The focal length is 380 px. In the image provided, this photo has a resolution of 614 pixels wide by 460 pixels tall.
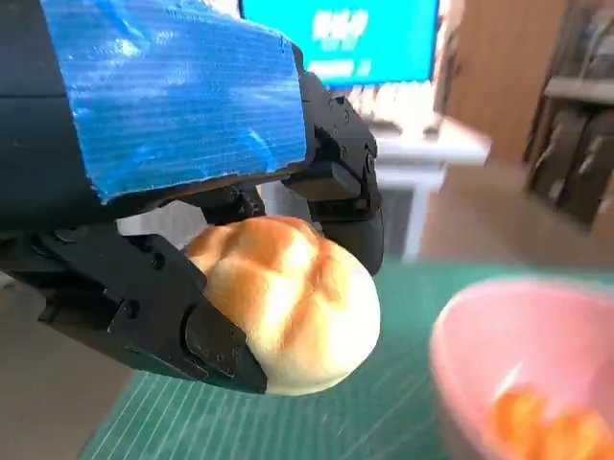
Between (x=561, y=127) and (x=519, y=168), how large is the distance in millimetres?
982

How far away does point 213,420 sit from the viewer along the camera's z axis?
264mm

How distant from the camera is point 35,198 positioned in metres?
0.05

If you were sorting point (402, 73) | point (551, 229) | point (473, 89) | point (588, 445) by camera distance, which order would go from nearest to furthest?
point (588, 445)
point (402, 73)
point (551, 229)
point (473, 89)

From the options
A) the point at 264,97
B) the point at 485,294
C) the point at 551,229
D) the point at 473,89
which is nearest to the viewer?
the point at 264,97

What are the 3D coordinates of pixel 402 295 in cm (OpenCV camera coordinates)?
(10.8, 7.1, 42.0)

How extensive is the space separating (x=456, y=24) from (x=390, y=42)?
3.02m

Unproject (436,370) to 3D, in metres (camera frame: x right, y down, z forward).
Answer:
(0.067, 0.071, 0.192)

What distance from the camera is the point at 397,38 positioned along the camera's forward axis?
1.04 metres

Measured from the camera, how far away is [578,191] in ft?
7.43

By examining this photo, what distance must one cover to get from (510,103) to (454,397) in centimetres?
379.4

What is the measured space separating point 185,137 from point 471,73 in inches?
158.99

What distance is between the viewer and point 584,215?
218.9 centimetres

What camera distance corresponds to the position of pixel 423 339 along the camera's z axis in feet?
1.16

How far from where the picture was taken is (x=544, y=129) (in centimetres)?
272.3

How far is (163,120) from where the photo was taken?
6.1 centimetres

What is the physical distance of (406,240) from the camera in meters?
1.36

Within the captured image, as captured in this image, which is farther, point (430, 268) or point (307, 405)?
point (430, 268)

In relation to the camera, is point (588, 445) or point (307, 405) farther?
point (307, 405)

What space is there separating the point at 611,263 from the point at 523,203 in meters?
0.87

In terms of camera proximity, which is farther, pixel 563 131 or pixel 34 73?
pixel 563 131

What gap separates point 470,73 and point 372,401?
3886 mm

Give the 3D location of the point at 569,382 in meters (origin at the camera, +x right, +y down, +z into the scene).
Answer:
(0.193, 0.110, 0.273)
